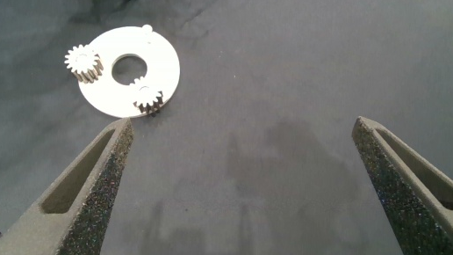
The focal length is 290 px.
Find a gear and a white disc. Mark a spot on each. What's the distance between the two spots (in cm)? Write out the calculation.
Gear: pixel (82, 61), depth ~ 37.3 cm
White disc: pixel (127, 41), depth ~ 40.1 cm
Gap across the image ~ 6.1 cm
Depth gap = 40.1 - 37.3 = 2.8 cm
Total distance = sqrt(gap across the image**2 + depth gap**2) = sqrt(6.1**2 + 2.8**2) = 6.7 cm
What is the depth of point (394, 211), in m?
0.095
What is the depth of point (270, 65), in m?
0.418
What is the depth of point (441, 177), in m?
0.088
